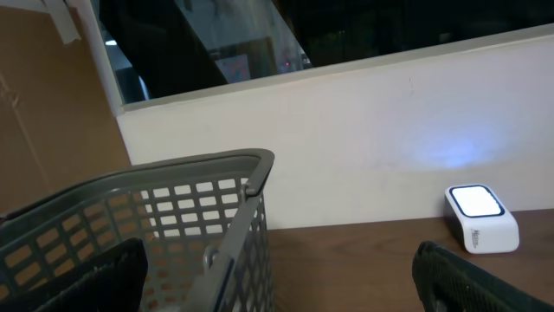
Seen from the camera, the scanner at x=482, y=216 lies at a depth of 51 cm.
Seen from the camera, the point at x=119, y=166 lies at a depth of 69 cm.
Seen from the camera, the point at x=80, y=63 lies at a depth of 62 cm.
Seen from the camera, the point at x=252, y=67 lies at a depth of 66 cm.
